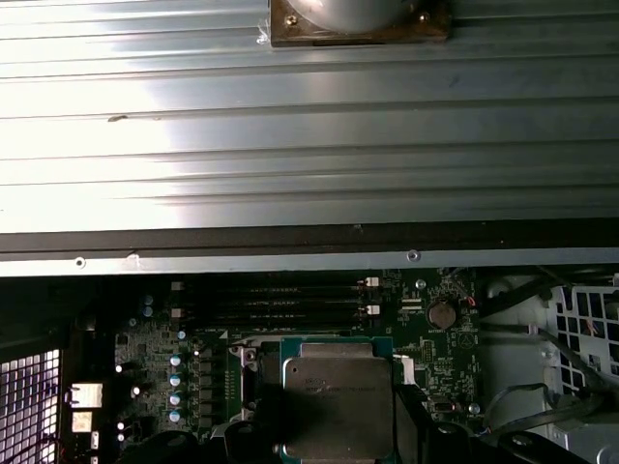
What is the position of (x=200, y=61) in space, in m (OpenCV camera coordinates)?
(-0.098, -0.158, 0.342)

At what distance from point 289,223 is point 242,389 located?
13.6cm

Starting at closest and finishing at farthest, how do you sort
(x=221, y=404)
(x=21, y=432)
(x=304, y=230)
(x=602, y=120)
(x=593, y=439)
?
(x=304, y=230)
(x=593, y=439)
(x=21, y=432)
(x=221, y=404)
(x=602, y=120)

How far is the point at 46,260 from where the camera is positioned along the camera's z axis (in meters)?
0.157

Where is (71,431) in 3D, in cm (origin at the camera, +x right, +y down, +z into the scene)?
(-17.0, 13.9, 26.9)

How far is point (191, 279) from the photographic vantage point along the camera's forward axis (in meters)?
0.300

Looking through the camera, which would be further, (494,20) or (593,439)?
(494,20)

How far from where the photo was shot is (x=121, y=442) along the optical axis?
28.4cm

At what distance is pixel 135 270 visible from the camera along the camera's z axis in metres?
0.159

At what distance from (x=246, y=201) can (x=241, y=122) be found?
7.1 cm

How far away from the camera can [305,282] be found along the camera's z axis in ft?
0.989

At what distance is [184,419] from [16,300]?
156 millimetres

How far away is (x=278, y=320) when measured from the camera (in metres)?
0.298

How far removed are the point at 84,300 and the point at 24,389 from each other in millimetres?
62

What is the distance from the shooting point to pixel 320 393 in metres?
0.143

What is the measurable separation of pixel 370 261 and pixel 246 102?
23.5cm

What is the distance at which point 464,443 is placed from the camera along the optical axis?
0.096 metres

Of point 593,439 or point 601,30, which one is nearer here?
point 593,439

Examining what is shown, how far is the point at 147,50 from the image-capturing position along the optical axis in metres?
0.346

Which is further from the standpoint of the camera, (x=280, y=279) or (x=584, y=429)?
(x=280, y=279)

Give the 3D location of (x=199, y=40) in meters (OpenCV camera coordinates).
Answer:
(-0.100, -0.179, 0.344)

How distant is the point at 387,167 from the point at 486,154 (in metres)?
0.085

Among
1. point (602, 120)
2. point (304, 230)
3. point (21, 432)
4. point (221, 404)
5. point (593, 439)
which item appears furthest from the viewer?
point (602, 120)
